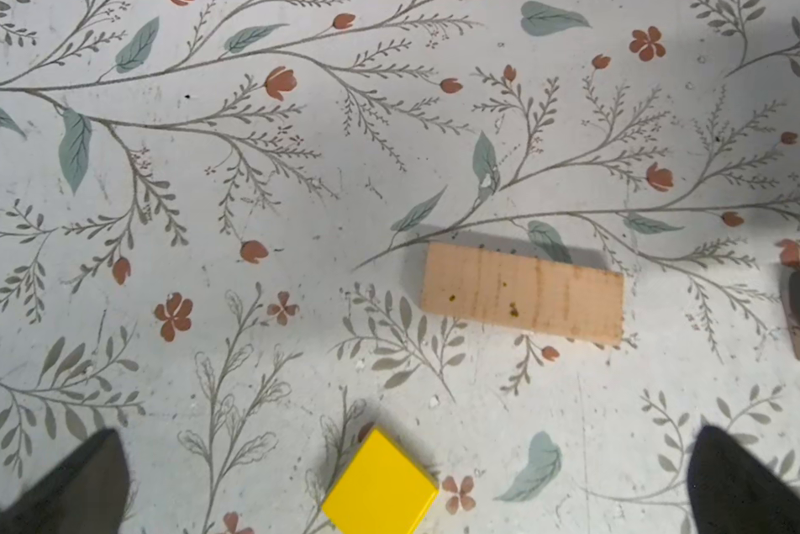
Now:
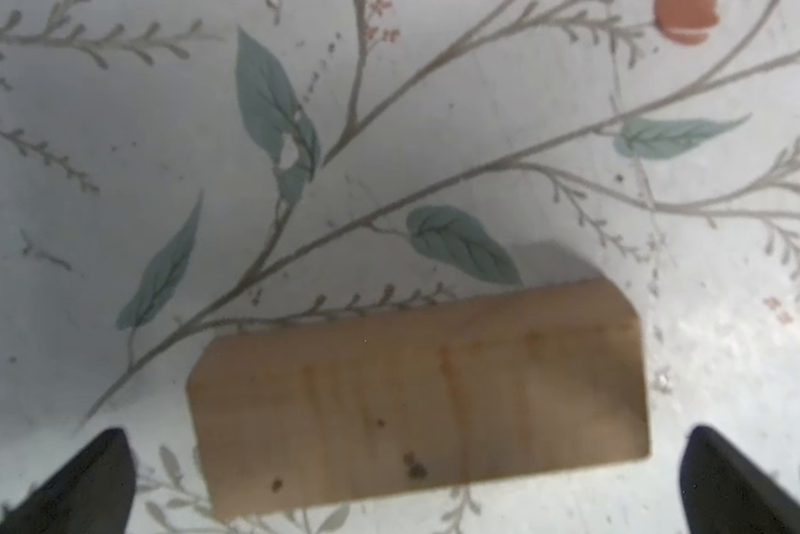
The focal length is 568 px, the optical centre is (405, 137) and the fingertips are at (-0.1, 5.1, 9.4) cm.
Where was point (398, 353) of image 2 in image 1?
[518, 257]
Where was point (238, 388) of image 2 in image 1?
[449, 250]
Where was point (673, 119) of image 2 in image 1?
[650, 218]
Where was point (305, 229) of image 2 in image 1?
[484, 213]
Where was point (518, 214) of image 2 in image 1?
[576, 236]
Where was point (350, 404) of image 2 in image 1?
[494, 271]
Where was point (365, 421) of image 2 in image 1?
[498, 281]
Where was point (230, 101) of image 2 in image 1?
[470, 155]
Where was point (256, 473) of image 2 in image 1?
[445, 290]
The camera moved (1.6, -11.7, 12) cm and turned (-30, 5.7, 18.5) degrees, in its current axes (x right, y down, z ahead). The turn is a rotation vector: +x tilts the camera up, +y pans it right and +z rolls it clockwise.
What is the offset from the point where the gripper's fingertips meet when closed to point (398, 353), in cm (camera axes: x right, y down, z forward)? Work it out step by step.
Same point in image 1: (518, 257)
Lens distortion: small
With the camera's turn undone = (518, 257) rotated by (30, -5.7, -18.5) degrees = (447, -78)
Parallax in y = -78 - 353 = -431 px
Pixels from centre = -78 - 137 = -215 px
Depth = (focal length * move down - pixels from centre * move ahead) / parallax = (568 * (-11.7) - (-215) * 12) / (-431) = (-6645.6 - (-2580)) / (-431) = -4065.6 / (-431) = 9.4 cm
Right of the camera: about -0.1 cm
Down from the camera: about 3.3 cm
From the fingertips = (right, down, depth) - fingertips = (-0.1, 3.3, 9.4) - (-0.1, 5.1, 9.4) = (0.0, -1.8, 0.0) cm
Between the fingers? maybe
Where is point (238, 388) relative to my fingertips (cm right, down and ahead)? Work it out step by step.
Same point in image 1: (449, 250)
Lens distortion: small
With the camera's turn undone = (449, 250) rotated by (30, -5.7, -18.5) degrees = (378, -62)
Parallax in y = -62 - 388 = -450 px
Pixels from centre = -62 - 137 = -199 px
Depth = (focal length * move down - pixels from centre * move ahead) / parallax = (568 * (-11.7) - (-199) * 12) / (-450) = (-6645.6 - (-2388)) / (-450) = -4257.6 / (-450) = 9.5 cm
Right of the camera: about -2.8 cm
Down from the camera: about 3.9 cm
From the fingertips = (right, down, depth) - fingertips = (-2.8, 3.9, 9.5) - (-0.1, 5.1, 9.4) = (-2.7, -1.2, 0.1) cm
Between the fingers? maybe
